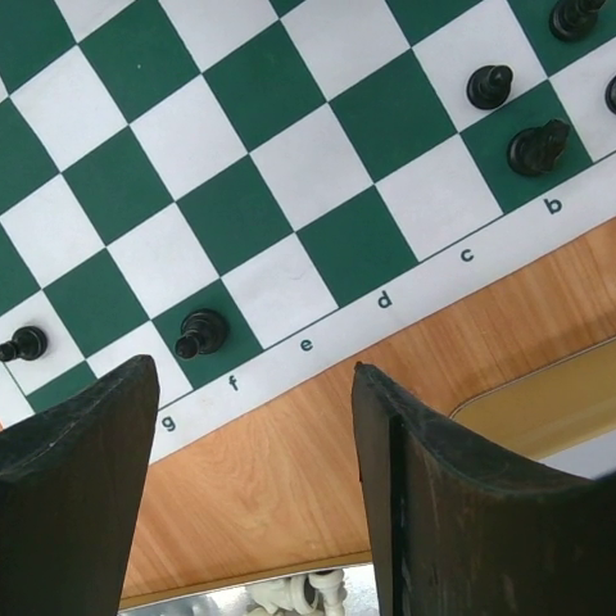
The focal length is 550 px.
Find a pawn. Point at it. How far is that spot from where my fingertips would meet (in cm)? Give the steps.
Where the fingertips would meet: at (252, 371), depth ≈ 14.9 cm
Pawn: at (28, 343), depth ≈ 24.4 cm
Ahead = object depth - fingertip depth = 24.4 - 14.9 = 9.5 cm
Right of the fingertips ≈ -10.3 cm
Down from the fingertips ≈ -0.1 cm
Distance = sqrt(ahead^2 + right^2 + down^2) = sqrt(9.5^2 + (-10.3)^2 + (-0.1)^2) = 14.0 cm
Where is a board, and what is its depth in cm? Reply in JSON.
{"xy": [122, 163], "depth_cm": 23.2}
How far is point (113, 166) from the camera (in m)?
0.232
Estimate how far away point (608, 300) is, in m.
0.216
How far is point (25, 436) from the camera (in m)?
0.090
